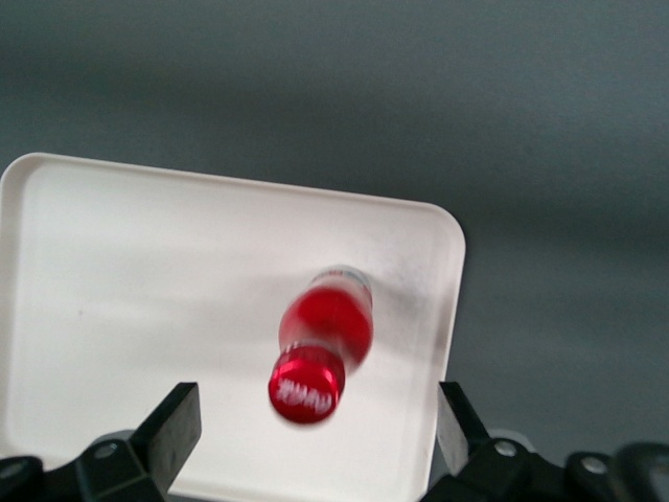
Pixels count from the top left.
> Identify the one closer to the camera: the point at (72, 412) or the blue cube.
not in the image
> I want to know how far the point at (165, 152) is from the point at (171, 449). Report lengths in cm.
approx. 27 centimetres
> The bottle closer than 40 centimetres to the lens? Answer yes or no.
yes
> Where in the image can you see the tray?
(135, 271)
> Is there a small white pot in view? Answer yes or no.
no
